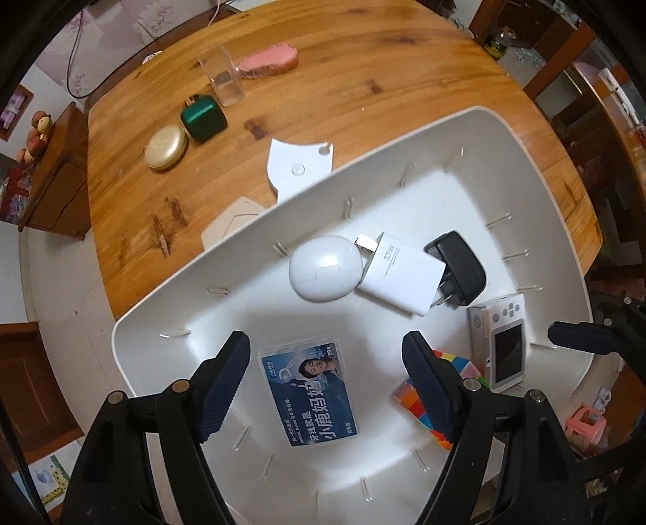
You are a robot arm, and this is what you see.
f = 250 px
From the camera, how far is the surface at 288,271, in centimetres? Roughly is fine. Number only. 19
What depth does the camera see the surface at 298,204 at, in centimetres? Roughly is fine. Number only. 12
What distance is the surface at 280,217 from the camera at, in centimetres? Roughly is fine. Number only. 13
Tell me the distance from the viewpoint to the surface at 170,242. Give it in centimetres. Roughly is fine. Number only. 20
